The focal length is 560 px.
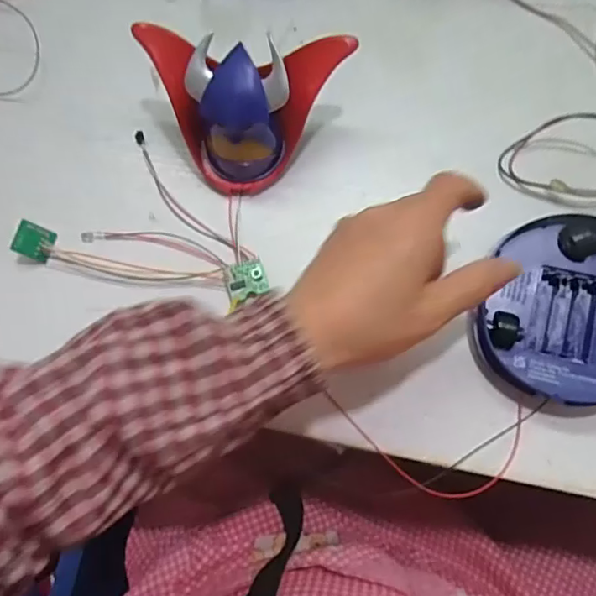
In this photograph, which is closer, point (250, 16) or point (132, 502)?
point (132, 502)

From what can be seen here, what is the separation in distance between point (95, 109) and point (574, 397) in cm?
36.4

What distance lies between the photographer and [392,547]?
519mm

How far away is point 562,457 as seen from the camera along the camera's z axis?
33.4 cm

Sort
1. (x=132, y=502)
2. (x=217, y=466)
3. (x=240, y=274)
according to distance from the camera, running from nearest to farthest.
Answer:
(x=132, y=502) → (x=240, y=274) → (x=217, y=466)

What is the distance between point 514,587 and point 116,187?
446 millimetres

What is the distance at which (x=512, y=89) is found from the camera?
1.296 ft

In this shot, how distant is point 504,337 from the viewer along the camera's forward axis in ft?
1.09

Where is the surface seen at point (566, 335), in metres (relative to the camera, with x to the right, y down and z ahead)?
(0.164, 0.023, 0.343)

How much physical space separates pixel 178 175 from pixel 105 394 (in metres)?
0.19

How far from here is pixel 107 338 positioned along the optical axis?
24.8 cm

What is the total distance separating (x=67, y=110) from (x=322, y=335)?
0.27 meters

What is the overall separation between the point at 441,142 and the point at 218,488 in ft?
1.12

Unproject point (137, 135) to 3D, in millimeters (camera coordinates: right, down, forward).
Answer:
(-111, -112, 389)

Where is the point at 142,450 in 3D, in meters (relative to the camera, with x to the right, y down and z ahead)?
(-0.067, 0.066, 0.242)

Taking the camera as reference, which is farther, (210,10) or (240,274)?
(210,10)

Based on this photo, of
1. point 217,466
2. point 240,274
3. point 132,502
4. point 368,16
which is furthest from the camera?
point 217,466

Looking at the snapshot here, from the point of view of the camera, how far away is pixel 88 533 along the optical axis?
9.70 inches

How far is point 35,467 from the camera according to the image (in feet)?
0.75

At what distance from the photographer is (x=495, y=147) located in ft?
1.25

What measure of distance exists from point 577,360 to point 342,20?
282 millimetres

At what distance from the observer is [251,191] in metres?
0.38

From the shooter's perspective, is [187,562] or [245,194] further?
[187,562]
